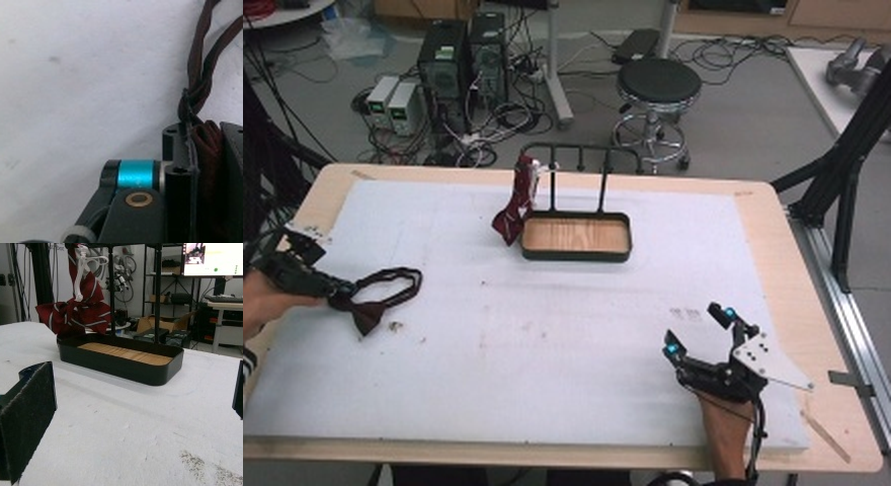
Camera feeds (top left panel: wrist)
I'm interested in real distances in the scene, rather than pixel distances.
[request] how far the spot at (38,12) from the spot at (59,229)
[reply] Approx. 8.1 cm.
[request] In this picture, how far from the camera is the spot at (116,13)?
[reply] Approx. 12.9 cm.
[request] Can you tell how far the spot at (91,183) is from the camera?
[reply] Approx. 11.5 cm.
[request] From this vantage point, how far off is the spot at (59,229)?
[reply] Approx. 11.2 cm.
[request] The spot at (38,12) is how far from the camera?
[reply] Approx. 12.9 cm.
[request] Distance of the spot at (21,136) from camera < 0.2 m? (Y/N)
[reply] Y.
